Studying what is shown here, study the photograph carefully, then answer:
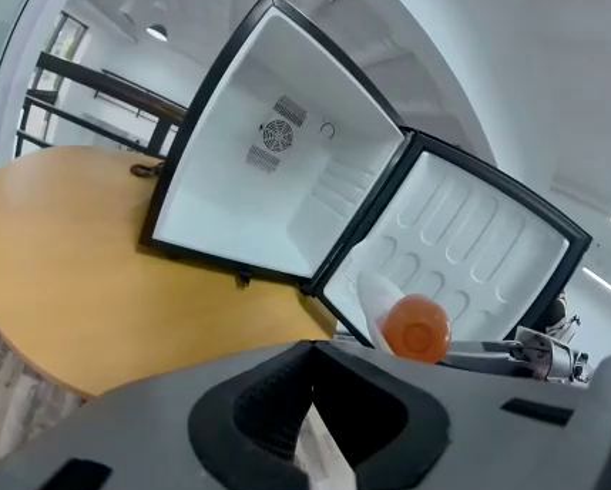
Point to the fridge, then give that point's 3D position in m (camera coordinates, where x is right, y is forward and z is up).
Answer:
[272,164], at (-0.090, 0.561, 0.220)

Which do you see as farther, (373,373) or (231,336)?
(231,336)

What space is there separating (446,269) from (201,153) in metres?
0.597

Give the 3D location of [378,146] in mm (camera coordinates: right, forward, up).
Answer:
(179, 484, 244)

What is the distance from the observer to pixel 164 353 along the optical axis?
0.766 feet

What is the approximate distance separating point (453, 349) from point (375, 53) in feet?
10.718

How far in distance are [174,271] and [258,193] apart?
12.59 inches

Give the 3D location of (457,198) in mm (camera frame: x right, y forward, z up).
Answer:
(299, 363, 89)

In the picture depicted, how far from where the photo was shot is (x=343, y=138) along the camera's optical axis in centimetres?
58.7

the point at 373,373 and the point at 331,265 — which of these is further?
the point at 331,265

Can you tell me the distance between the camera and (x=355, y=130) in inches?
21.25

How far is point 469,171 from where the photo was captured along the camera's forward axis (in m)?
0.347

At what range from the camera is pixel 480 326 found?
0.320 m

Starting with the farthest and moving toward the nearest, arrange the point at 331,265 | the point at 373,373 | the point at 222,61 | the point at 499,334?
the point at 331,265, the point at 499,334, the point at 222,61, the point at 373,373

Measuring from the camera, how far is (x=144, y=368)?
202mm

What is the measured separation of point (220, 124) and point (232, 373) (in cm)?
53.1

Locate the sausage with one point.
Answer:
(413, 328)

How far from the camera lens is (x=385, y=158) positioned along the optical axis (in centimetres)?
46.0

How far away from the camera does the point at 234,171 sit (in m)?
0.527
